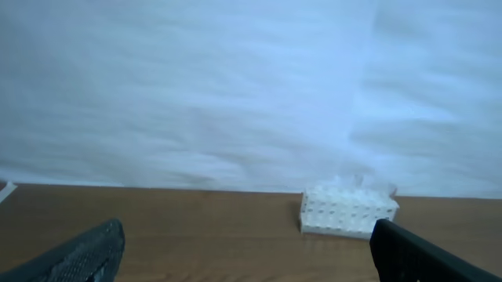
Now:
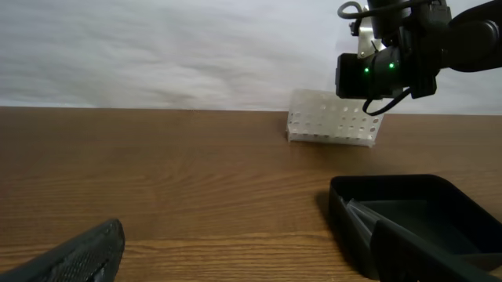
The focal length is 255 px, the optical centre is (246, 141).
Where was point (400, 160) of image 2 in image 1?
hidden
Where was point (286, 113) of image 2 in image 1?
[300, 198]
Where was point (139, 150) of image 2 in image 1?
[160, 241]
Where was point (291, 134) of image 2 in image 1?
[304, 226]
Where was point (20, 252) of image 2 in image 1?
out of view
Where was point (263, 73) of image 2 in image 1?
[278, 159]
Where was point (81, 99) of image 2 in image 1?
[112, 179]
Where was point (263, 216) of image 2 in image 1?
out of view
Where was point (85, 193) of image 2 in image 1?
out of view
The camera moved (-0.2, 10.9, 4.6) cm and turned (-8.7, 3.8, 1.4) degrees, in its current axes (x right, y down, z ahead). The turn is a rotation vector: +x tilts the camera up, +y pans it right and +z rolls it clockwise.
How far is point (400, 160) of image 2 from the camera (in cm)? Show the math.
In image 1: hidden, so can't triangulate
Estimated depth ~ 49.1 cm
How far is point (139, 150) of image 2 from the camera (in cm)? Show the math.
In image 1: (160, 241)
Lens distortion: small
Without the rotation = (160, 241) rotated by (8.7, -3.8, -1.4) degrees = (147, 203)
Parallax in y = 203 - 150 = 53 px
Pixels from centre = 203 - 141 = 62 px
Depth = (focal length * move down - pixels from centre * move ahead) / parallax = (255 * 10.9 - 62 * 4.6) / 53 = (2779.5 - 285.2) / 53 = 2494.3 / 53 = 47.1 cm
